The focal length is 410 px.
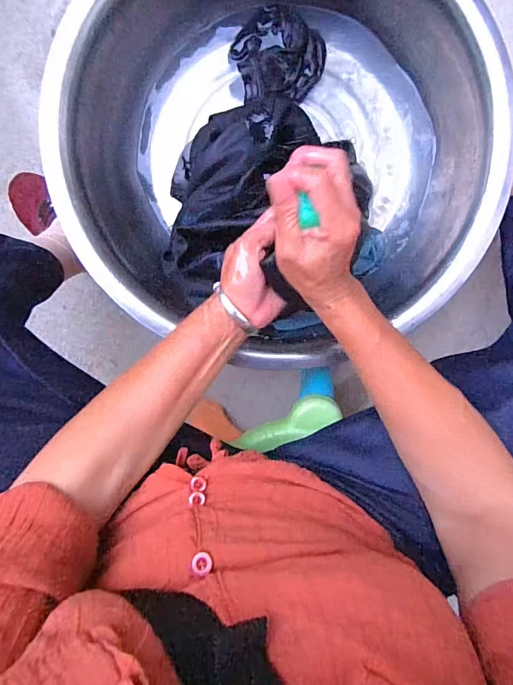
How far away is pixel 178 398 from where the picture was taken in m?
0.348

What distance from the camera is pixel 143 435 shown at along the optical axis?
33.3 centimetres

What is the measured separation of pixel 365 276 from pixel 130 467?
0.423 metres

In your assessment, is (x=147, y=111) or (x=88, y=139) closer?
(x=88, y=139)

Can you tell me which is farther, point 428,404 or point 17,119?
point 17,119

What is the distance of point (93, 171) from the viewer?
20.45 inches

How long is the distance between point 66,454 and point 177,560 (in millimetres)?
111

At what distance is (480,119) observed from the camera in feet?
1.566

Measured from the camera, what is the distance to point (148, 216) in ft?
1.925

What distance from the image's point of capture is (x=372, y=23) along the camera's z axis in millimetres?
515

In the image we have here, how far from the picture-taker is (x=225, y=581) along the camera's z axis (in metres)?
0.248

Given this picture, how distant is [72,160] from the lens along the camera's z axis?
486 millimetres

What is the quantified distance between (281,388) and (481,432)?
0.435 m

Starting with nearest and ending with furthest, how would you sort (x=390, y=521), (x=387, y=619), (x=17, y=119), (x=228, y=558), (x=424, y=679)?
1. (x=424, y=679)
2. (x=387, y=619)
3. (x=228, y=558)
4. (x=390, y=521)
5. (x=17, y=119)

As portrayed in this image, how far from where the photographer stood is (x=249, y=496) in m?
0.324

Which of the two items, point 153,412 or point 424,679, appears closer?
point 424,679

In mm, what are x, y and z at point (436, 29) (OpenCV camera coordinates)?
(234, -407, 473)

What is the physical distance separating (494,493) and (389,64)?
56.5 centimetres

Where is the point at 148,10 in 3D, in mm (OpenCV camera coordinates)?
(-141, -431, 481)

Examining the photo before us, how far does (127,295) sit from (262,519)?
0.314m

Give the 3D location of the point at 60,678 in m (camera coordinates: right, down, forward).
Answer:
(-0.076, 0.128, 0.186)

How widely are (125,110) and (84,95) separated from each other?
6.8 centimetres

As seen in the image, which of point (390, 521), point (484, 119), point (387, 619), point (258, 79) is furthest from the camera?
point (258, 79)
